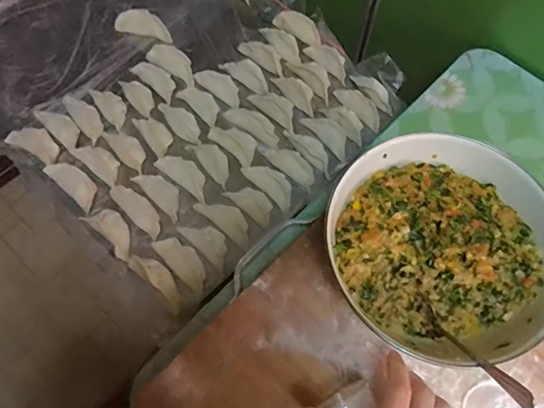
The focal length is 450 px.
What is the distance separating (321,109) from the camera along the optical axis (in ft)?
1.876

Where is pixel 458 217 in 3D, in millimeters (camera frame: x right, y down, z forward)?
(163, 11, 380)

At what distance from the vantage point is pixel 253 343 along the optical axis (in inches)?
15.54

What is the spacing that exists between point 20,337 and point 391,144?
844 mm

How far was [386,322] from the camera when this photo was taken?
388 millimetres

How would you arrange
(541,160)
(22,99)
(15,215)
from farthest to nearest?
(15,215) → (22,99) → (541,160)

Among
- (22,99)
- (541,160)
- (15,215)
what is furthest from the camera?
(15,215)

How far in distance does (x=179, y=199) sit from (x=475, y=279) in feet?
1.075

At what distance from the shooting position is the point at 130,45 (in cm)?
61.5

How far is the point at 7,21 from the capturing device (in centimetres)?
63.7

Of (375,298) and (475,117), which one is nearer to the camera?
(375,298)

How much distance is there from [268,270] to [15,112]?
38.6cm

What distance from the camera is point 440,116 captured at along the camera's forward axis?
528 mm

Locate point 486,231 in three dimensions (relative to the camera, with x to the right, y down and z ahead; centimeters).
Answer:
(18.7, 2.4, 37.7)

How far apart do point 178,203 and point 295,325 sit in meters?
0.207

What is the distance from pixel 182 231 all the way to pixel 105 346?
500 millimetres

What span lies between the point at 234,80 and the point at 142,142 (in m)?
0.142

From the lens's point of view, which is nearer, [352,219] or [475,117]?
[352,219]

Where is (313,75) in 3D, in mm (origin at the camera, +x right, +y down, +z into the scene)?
(54, -166, 576)

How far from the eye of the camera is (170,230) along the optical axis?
51.0 centimetres

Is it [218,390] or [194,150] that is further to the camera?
[194,150]

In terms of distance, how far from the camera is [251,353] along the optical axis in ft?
1.286

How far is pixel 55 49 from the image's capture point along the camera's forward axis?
0.618 meters
